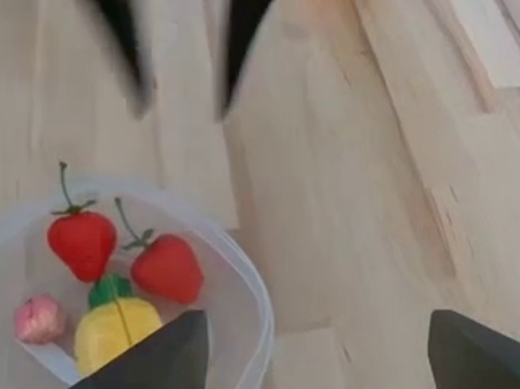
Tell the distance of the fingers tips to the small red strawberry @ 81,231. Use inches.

8.9 inches

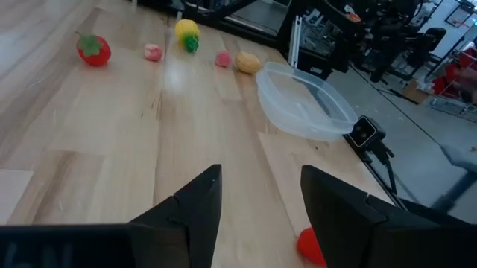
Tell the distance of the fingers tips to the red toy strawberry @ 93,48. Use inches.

12.4 inches

